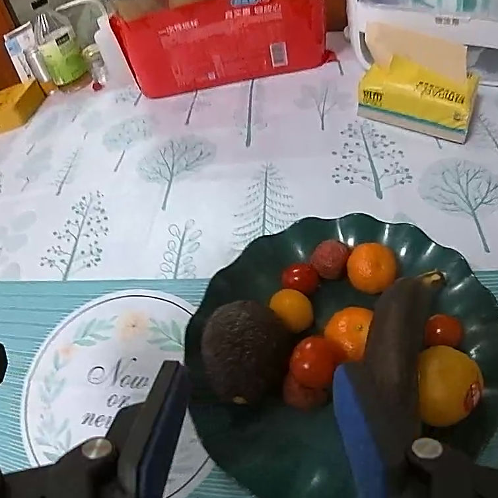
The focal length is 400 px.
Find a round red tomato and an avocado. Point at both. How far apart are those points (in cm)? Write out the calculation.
Round red tomato: at (315, 358), depth: about 24.2 cm
Avocado: at (245, 346), depth: about 25.1 cm
Gap across the image: about 4.4 cm
Depth gap = 25.1 - 24.2 = 0.9 cm
Total distance = sqrt(gap across the image^2 + depth gap^2) = sqrt(4.4^2 + 0.9^2) = 4.5 cm
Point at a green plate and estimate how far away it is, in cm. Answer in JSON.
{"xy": [285, 453], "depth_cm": 25.2}
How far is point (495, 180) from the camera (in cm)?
36.7
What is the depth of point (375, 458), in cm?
7.8
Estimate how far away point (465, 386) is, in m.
0.22
